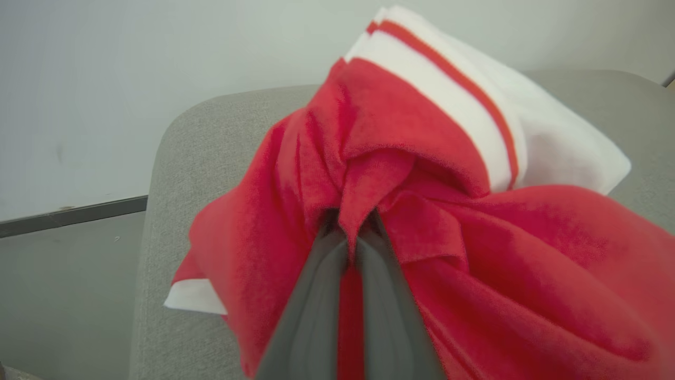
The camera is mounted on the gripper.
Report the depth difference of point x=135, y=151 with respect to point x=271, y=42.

Point x=135, y=151 is farther from the camera than point x=271, y=42 by 100 millimetres.

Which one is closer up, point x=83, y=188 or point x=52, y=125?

Looking at point x=83, y=188 and point x=52, y=125, the camera sits closer to point x=52, y=125.

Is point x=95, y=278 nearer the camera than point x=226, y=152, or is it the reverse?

Point x=95, y=278 and point x=226, y=152 differ in depth, and the closer of them is point x=226, y=152.

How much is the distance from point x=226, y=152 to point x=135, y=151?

Between point x=226, y=152 and point x=135, y=151, the distance is 426 millimetres.

